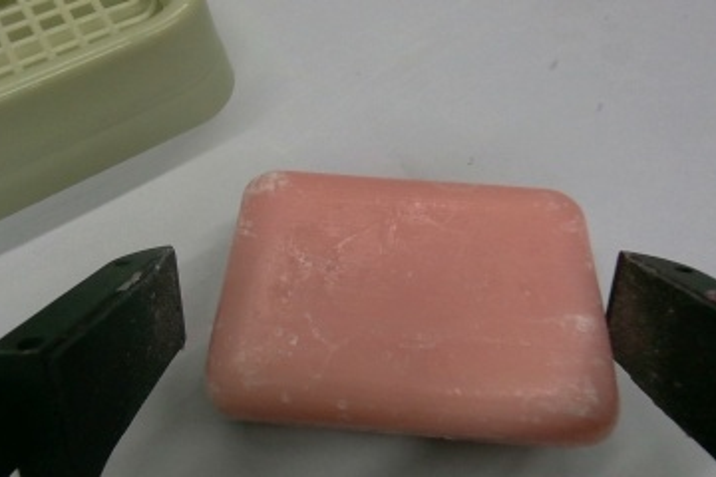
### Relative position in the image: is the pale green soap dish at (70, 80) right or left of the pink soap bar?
left

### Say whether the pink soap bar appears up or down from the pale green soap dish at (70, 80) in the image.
down

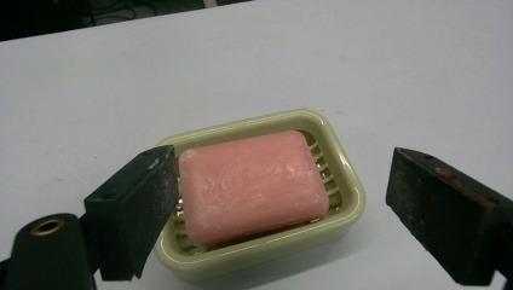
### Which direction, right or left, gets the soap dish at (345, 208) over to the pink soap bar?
left

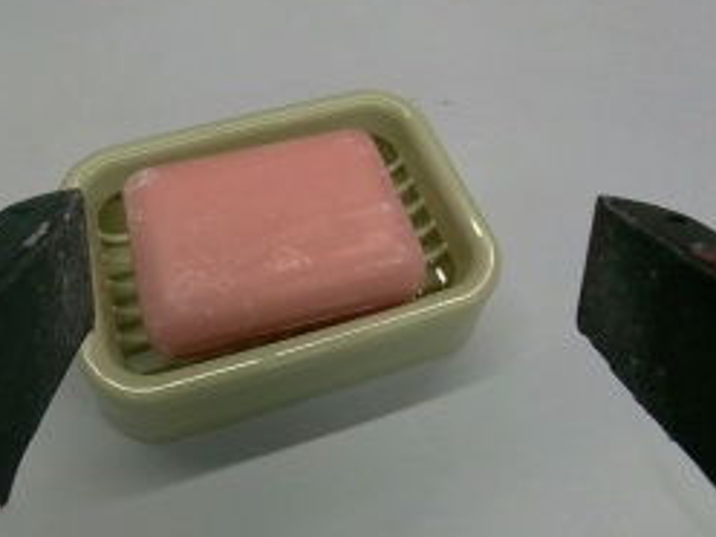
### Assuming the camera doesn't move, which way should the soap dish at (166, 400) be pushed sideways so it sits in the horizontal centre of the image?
right

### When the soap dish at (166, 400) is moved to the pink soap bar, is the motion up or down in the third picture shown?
up

